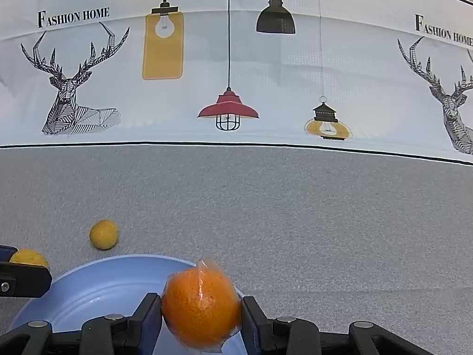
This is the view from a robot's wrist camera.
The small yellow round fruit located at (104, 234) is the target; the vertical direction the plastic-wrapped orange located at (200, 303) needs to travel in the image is up.
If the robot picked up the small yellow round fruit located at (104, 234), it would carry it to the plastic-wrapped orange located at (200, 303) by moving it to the right in the frame.
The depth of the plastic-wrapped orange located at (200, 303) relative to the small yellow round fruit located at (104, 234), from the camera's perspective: closer.
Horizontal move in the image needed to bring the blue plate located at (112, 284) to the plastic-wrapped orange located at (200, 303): right.
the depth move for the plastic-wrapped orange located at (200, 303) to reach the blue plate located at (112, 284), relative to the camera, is farther
